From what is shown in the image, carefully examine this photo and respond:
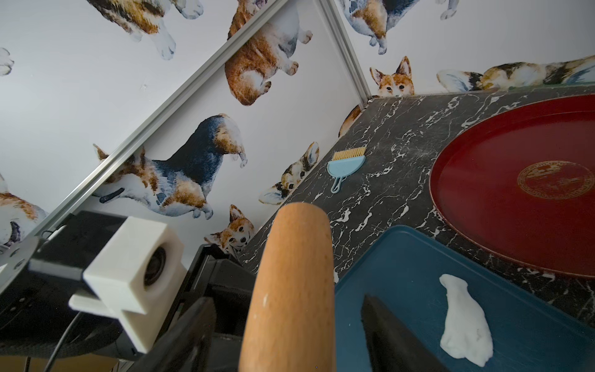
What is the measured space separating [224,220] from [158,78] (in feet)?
1.371

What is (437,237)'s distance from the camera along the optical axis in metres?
0.357

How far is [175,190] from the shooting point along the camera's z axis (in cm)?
60.9

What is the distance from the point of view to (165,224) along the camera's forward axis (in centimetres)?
12.0

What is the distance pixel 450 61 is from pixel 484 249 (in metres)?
0.461

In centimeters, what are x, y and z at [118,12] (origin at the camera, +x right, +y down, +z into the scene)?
(-38.5, -37.2, 47.1)

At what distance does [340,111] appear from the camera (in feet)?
2.601

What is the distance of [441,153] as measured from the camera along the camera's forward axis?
1.383ft

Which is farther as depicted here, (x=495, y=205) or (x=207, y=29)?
(x=207, y=29)

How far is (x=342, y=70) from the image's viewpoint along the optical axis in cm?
74.9

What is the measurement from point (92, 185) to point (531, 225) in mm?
839

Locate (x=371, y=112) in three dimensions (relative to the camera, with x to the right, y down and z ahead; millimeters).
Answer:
(286, -246, 718)

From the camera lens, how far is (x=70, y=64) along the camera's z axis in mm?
460

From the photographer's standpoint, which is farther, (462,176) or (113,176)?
(113,176)

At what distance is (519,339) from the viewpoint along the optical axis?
237mm

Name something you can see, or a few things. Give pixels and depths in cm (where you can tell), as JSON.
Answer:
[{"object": "rolling pin", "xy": [289, 290]}, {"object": "dough", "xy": [463, 322], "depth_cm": 26.3}]

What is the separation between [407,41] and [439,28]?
0.083 meters

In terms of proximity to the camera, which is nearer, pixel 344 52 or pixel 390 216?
pixel 390 216
